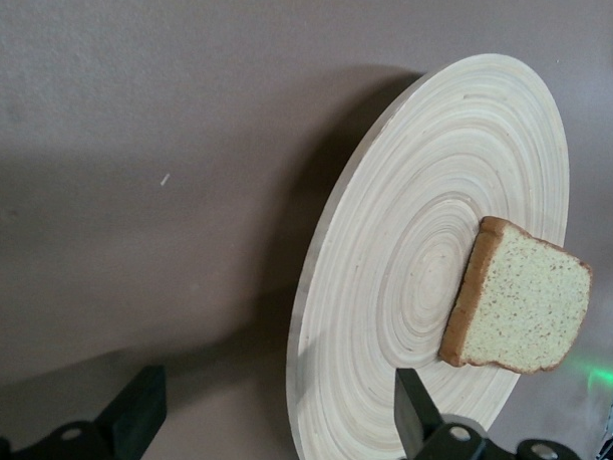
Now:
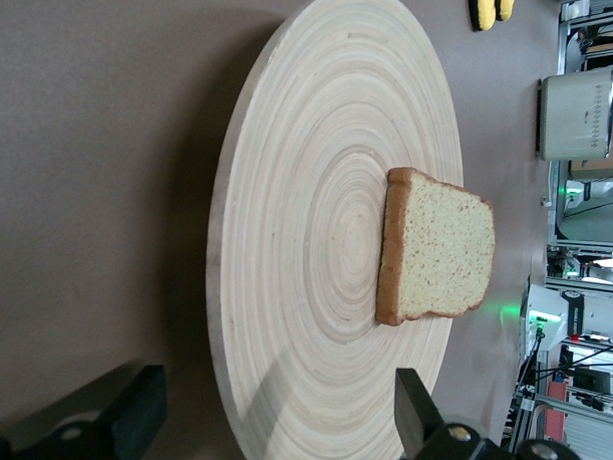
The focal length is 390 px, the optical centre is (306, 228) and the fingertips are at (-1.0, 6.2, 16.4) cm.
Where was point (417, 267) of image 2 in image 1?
[491, 316]
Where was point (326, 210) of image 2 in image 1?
[411, 248]
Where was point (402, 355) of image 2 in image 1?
[458, 394]
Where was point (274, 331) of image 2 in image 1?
[340, 348]
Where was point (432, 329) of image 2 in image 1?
[496, 379]
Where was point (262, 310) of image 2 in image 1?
[334, 329]
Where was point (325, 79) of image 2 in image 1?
[433, 135]
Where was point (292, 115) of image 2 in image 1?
[395, 167]
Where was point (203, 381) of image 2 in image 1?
[274, 377]
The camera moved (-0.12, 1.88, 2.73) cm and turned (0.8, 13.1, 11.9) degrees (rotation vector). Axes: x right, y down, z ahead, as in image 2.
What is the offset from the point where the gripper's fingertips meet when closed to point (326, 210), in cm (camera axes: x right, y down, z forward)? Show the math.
In image 1: (411, 248)
Lens distortion: small
With the camera's turn undone = (411, 248) rotated by (-0.8, -13.1, -11.9) degrees = (322, 240)
Shift in y = 240 − 210 = 30 px
Pixels from centre = 240 − 228 = 12 px
Depth = (focal length × move down − pixels from centre × move ahead) ÷ shift = (390 × 1.88 − 12 × 2.73) ÷ 30 = (733.2 − 32.76) ÷ 30 = 700.44 ÷ 30 = 23.3 cm
Right of the camera = (x − centre x) × depth ÷ focal length = (326 − 306) × 23.3 ÷ 390 = 1.2 cm
Down from the camera = (y − centre y) × depth ÷ focal length = (210 − 228) × 23.3 ÷ 390 = -1.1 cm
From the fingertips = (right, down, depth) − fingertips = (1.2, -1.1, 23.3) − (-1.0, 6.2, 16.4) = (2.2, -7.3, 6.9) cm
Between the fingers? no
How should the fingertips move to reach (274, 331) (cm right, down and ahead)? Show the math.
In image 1: (340, 348)
Lens distortion: small
With the camera's turn undone = (340, 348) rotated by (-0.8, -13.1, -11.9) degrees = (276, 353)
Shift in y = 353 − 331 = 22 px
Pixels from centre = 353 − 228 = 125 px
Depth = (focal length × move down − pixels from centre × move ahead) ÷ shift = (390 × 1.88 − 125 × 2.73) ÷ 22 = (733.2 − 341.25) ÷ 22 = 391.95 ÷ 22 = 17.8 cm
Right of the camera = (x − centre x) × depth ÷ focal length = (274 − 306) × 17.8 ÷ 390 = -1.5 cm
Down from the camera = (y − centre y) × depth ÷ focal length = (331 − 228) × 17.8 ÷ 390 = 4.7 cm
From the fingertips = (right, down, depth) − fingertips = (-1.5, 4.7, 17.8) − (-1.0, 6.2, 16.4) = (-0.5, -1.5, 1.4) cm
Between the fingers? maybe
